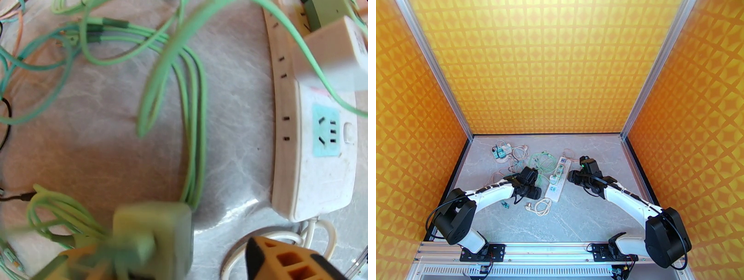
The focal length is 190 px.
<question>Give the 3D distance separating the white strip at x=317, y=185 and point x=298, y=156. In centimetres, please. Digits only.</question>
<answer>2.7</answer>
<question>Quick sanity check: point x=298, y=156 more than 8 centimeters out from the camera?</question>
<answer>Yes</answer>
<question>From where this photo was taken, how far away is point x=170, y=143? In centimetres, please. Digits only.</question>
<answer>11.9</answer>
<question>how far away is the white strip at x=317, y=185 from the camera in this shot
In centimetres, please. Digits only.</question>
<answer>10.3</answer>
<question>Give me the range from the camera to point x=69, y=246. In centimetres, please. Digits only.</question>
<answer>10.8</answer>
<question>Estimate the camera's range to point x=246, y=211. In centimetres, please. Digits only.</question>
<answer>12.8</answer>
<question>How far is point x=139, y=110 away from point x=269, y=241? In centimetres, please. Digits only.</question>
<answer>10.4</answer>
